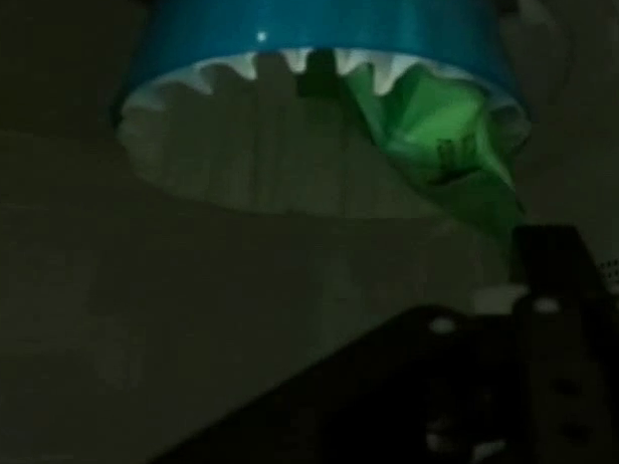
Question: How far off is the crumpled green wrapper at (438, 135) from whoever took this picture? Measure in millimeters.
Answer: about 178 mm

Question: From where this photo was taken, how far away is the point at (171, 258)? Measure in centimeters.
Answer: about 38.5 cm

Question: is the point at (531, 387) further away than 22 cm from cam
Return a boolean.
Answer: false

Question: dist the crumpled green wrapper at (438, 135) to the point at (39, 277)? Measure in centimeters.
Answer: about 24.2 cm

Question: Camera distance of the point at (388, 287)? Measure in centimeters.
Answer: about 42.1 cm

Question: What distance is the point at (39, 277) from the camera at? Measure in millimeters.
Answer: about 360 mm

